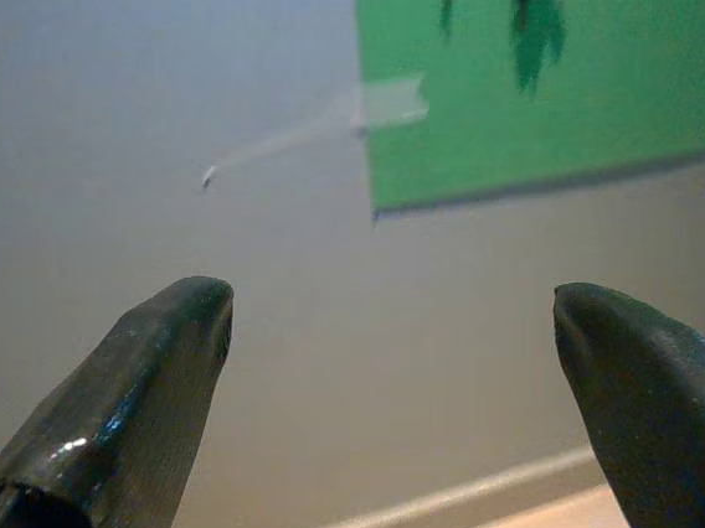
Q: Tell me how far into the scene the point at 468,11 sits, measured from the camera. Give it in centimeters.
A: 49.2 cm
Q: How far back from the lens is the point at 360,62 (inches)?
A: 19.0 in
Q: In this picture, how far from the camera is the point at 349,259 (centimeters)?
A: 58.1 cm
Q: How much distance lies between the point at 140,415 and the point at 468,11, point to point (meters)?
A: 0.524 m
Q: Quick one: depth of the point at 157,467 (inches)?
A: 2.8 in
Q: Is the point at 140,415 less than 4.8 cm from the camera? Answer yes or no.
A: no
